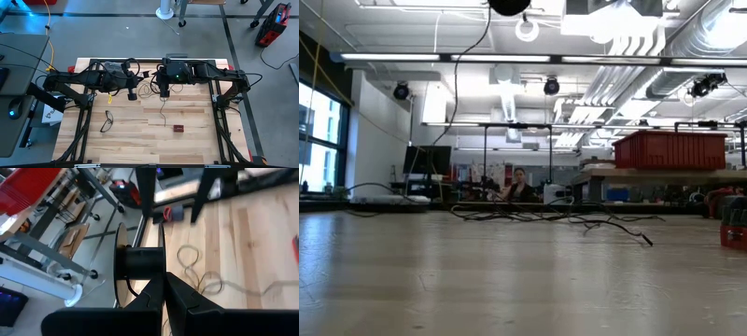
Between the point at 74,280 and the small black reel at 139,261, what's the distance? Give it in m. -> Approx. 2.19 metres
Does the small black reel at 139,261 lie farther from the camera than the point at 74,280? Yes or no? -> No
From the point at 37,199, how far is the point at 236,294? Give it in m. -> Approx. 1.48 metres
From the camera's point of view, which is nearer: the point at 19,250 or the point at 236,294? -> The point at 236,294
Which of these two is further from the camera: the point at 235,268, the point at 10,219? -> The point at 10,219
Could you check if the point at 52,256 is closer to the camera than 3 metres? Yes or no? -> Yes
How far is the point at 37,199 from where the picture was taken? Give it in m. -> Approx. 1.20 metres
